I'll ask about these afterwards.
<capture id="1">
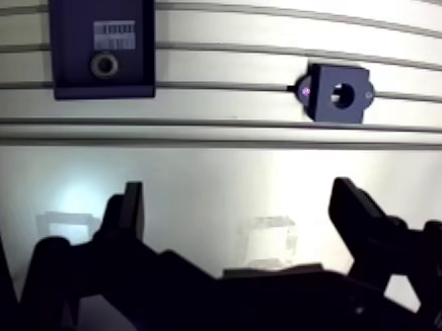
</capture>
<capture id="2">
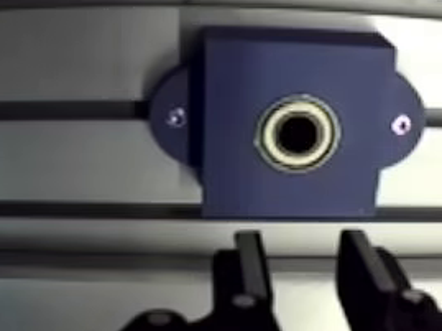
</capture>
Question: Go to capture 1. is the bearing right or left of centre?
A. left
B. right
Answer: A.

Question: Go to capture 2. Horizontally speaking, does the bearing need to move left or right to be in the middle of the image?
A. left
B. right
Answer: A.

